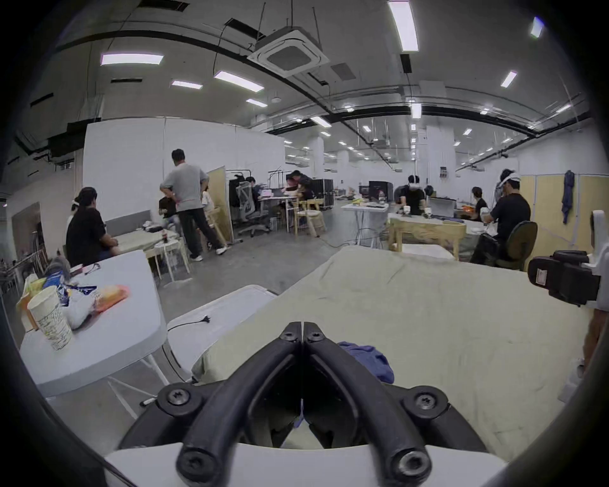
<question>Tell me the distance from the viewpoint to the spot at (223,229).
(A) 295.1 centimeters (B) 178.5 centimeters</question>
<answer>(A)</answer>
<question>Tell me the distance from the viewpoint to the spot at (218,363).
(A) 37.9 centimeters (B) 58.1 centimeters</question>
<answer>(A)</answer>
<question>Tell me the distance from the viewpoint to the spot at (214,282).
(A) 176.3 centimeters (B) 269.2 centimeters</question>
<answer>(A)</answer>
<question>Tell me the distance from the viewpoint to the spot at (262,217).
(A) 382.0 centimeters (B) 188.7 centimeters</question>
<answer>(A)</answer>
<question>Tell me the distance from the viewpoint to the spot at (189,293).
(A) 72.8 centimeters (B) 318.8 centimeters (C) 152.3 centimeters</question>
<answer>(C)</answer>
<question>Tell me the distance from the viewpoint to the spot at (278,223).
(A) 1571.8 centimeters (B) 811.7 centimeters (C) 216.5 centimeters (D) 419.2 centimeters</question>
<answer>(D)</answer>
